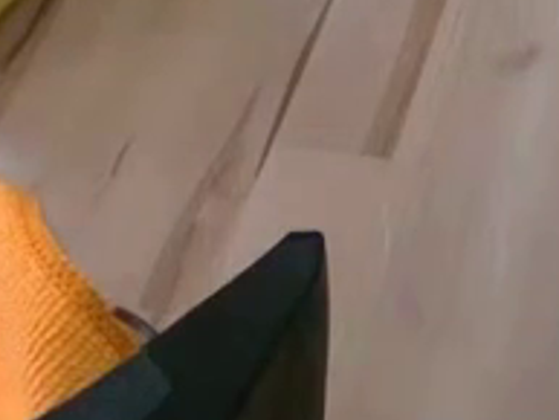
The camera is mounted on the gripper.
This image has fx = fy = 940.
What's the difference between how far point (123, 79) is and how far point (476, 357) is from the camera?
10.3 centimeters.

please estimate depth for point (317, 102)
31.9 centimeters.

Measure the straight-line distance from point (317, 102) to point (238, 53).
4.3 centimeters.

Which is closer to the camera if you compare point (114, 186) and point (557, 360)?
Point (557, 360).

